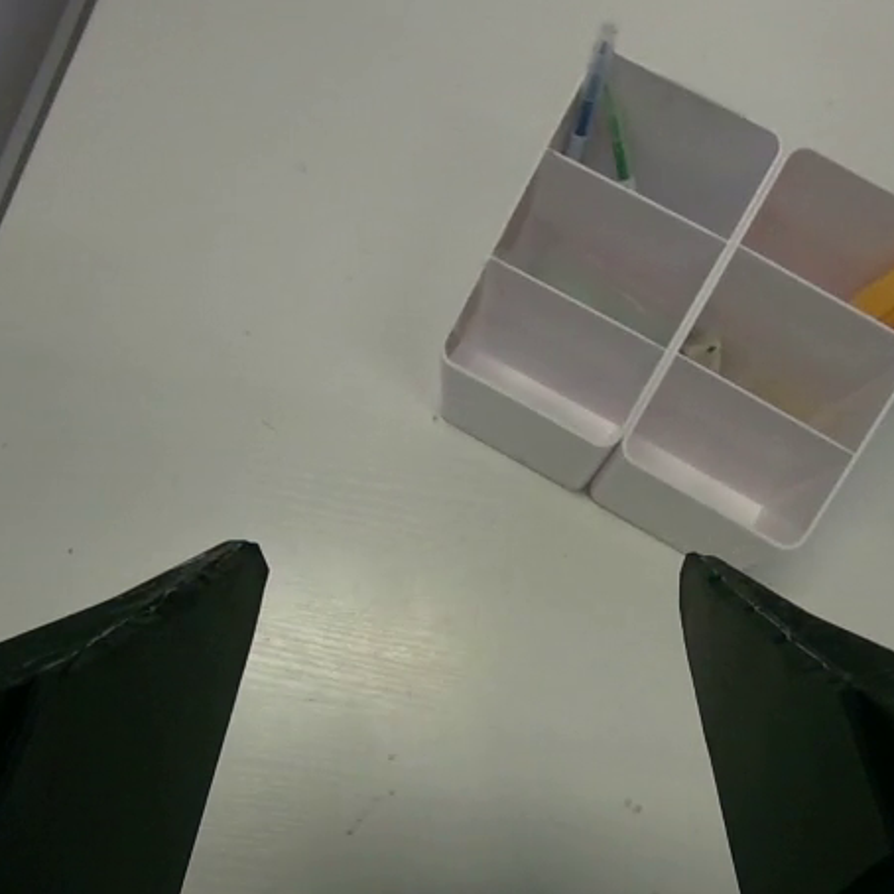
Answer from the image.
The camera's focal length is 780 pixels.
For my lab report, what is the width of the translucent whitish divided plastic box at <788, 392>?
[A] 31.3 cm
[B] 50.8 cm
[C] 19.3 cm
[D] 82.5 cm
[C]

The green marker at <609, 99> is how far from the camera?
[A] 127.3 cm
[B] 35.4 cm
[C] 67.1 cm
[B]

